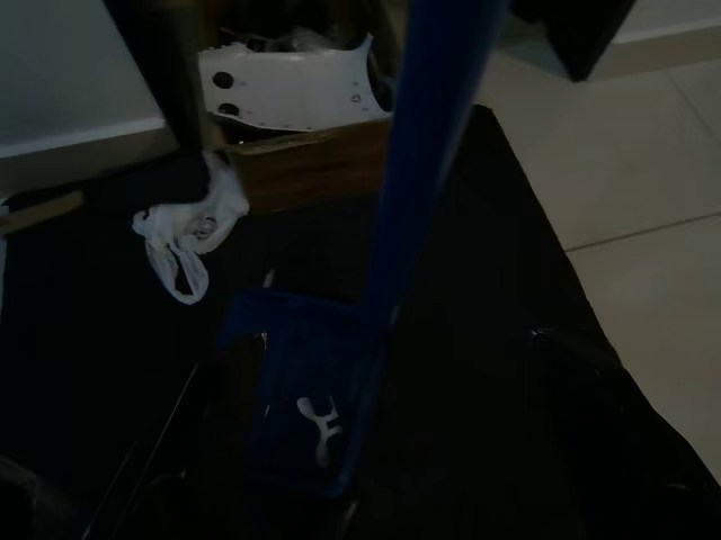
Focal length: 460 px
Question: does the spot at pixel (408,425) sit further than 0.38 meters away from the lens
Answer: yep

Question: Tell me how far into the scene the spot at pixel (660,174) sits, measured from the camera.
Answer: around 0.819 meters

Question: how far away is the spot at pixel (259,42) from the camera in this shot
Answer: around 0.765 meters

